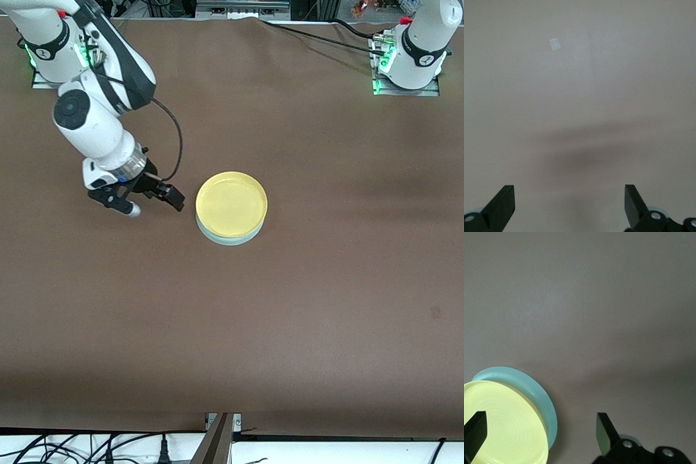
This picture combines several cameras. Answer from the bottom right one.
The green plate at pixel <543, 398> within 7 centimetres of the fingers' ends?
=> No.
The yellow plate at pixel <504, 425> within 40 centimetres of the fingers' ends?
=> Yes.
